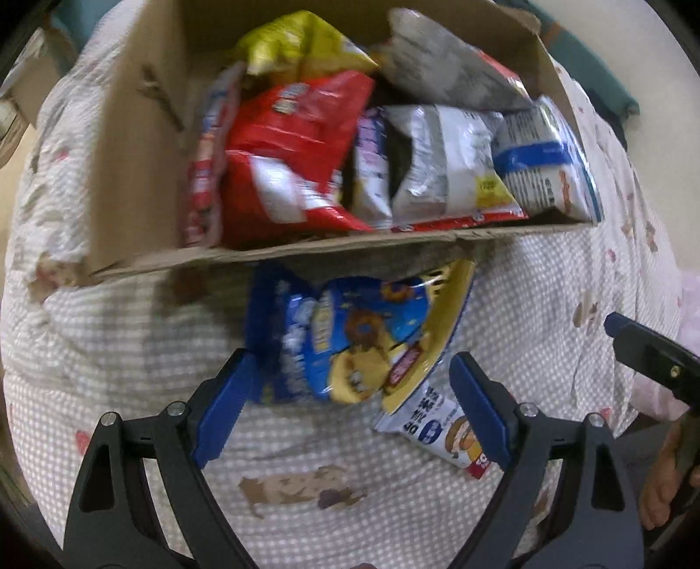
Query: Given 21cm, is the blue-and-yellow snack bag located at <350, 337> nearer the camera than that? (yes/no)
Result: Yes
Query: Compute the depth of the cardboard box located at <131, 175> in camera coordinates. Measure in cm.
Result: 7.4cm, roughly.
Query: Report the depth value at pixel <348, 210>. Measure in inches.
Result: Depth: 5.8in.
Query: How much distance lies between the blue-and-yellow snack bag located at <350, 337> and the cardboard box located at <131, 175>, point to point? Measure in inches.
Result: About 4.5in, straight-line.
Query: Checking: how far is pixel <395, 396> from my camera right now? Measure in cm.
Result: Maybe 10.5cm.
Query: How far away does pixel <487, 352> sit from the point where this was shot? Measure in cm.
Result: Pixel <487, 352> sits about 17.2cm away.
